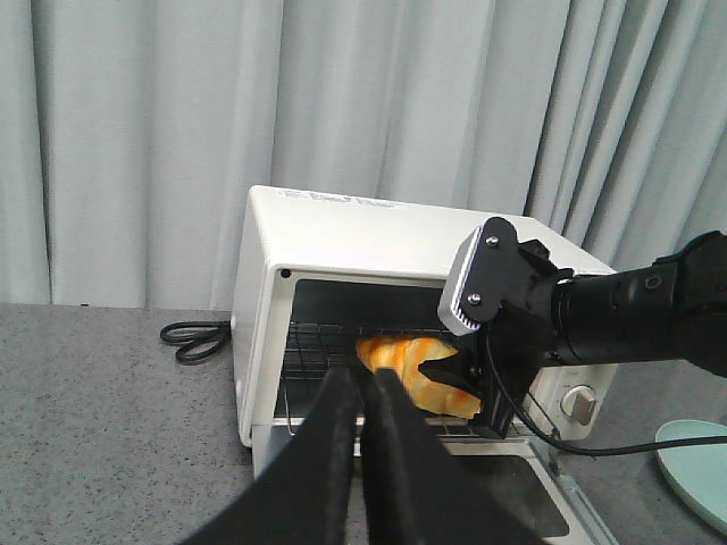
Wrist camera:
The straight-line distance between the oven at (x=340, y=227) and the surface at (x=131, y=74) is 11.7 inches.
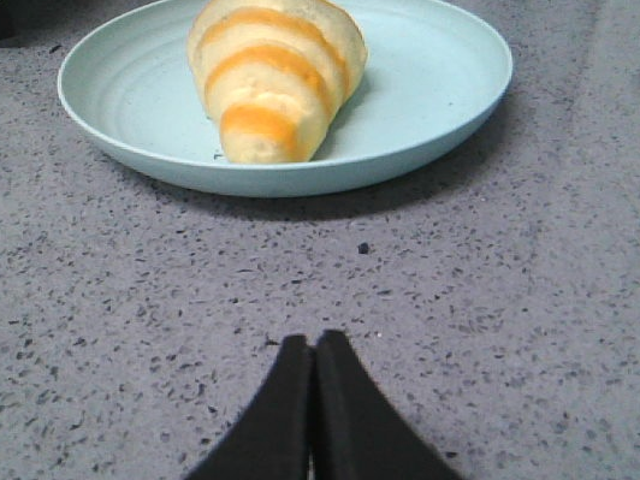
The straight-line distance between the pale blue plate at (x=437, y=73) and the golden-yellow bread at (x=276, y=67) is 4.0 inches.
